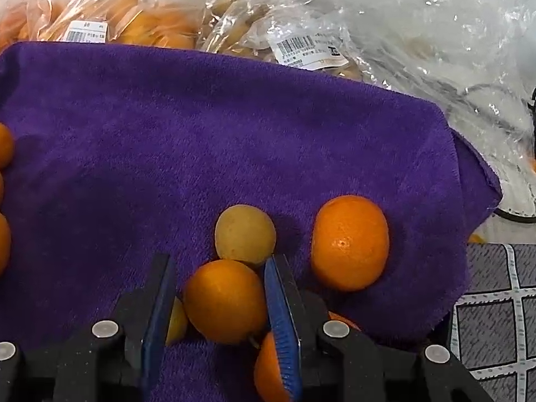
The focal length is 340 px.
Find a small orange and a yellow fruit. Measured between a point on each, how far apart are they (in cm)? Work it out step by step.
Small orange: pixel (226, 301), depth ≈ 11.3 cm
Yellow fruit: pixel (245, 236), depth ≈ 13.6 cm
Difference in the image plane ≈ 2.1 cm
Depth difference = 13.6 - 11.3 = 2.3 cm
Straight-line distance = √(difference in the image plane² + depth difference²) = √(2.1² + 2.3²) = 3.1 cm
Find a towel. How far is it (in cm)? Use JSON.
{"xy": [186, 133], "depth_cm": 20.5}
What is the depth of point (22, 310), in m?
0.14
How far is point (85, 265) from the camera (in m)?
0.15
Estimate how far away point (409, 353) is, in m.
0.07
